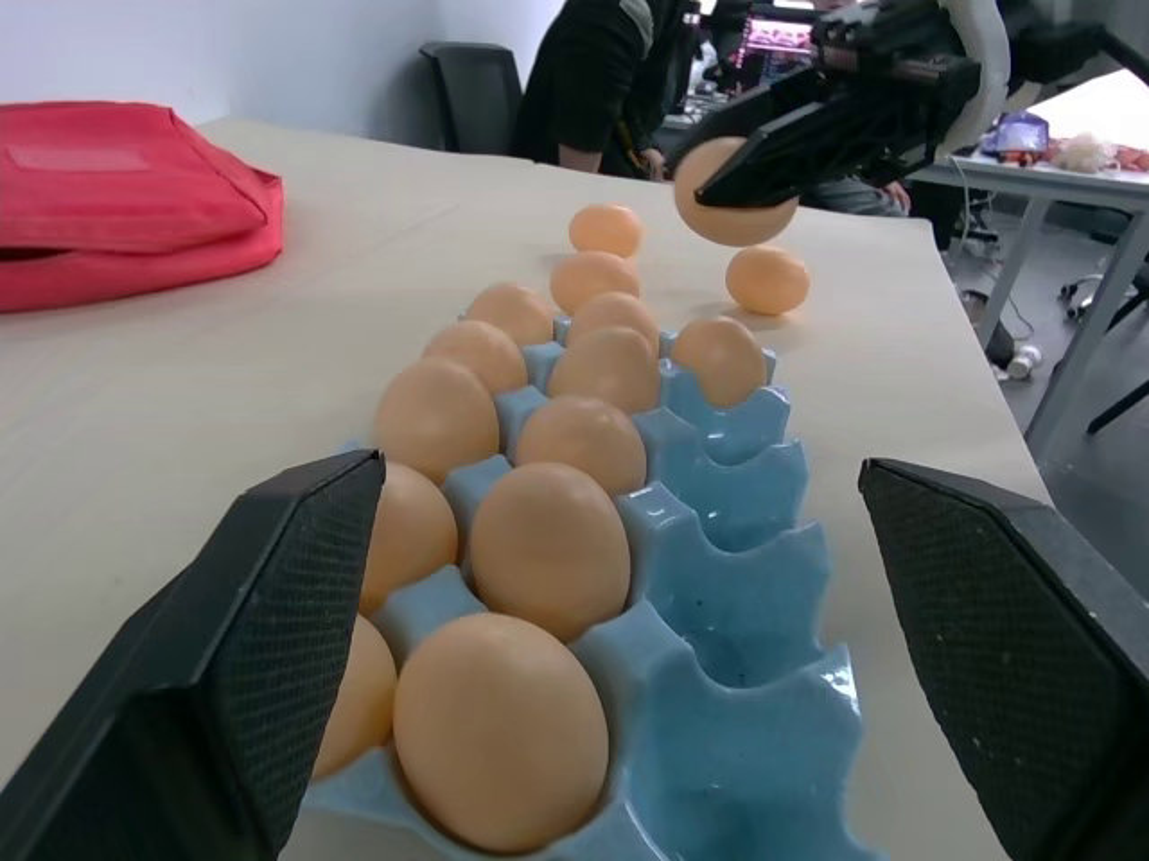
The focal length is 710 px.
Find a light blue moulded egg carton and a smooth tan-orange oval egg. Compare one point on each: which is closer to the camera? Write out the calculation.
Light blue moulded egg carton: pixel (731, 713), depth ~ 13.6 cm
Smooth tan-orange oval egg: pixel (499, 721), depth ~ 10.9 cm
Depths: 10.9 < 13.6
Closer to the camera: smooth tan-orange oval egg
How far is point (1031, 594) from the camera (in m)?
0.07
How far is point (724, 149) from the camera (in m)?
0.25
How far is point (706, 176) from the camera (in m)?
0.25
